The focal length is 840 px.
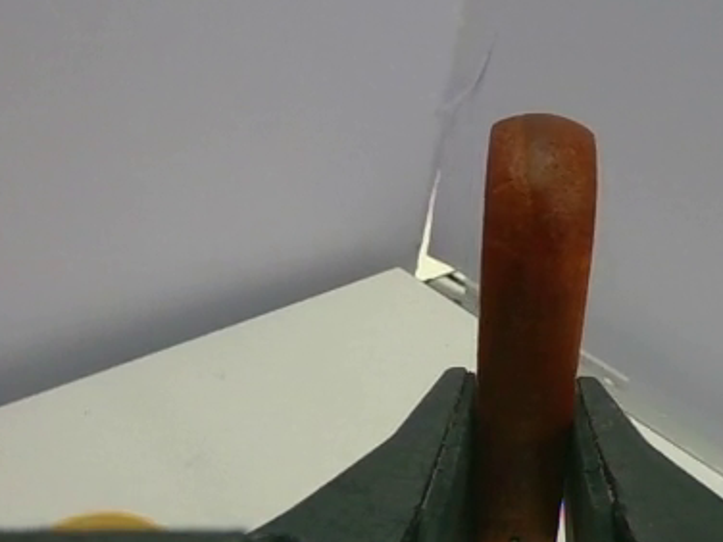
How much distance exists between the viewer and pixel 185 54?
0.504 m

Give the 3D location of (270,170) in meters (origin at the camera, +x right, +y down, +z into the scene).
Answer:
(-0.057, -0.067, 0.582)

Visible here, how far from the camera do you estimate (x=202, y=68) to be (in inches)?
20.30

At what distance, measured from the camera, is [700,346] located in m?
0.538

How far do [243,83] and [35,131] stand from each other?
0.123 m

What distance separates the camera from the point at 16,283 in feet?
1.654

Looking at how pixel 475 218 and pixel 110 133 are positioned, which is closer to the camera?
pixel 110 133

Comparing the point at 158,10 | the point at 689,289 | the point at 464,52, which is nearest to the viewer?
the point at 158,10

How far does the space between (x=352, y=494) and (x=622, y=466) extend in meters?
0.031

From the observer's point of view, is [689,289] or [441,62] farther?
[441,62]

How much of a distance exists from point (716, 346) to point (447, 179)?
10.23 inches

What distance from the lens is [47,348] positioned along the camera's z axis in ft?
1.757

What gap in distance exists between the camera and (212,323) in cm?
60.8

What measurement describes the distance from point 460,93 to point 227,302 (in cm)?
23.4

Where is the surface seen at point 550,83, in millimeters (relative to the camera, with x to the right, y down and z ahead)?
(133, -132, 577)

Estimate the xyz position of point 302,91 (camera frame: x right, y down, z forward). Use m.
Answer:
(-0.035, -0.118, 0.569)

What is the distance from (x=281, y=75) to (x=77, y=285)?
0.578 feet

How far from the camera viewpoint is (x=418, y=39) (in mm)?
613

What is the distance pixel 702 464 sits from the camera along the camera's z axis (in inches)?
20.08

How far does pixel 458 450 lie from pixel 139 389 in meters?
0.447

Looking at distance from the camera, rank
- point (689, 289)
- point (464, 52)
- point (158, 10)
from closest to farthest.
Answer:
point (158, 10) < point (689, 289) < point (464, 52)

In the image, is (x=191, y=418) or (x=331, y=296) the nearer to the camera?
(x=191, y=418)

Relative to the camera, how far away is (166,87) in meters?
0.506
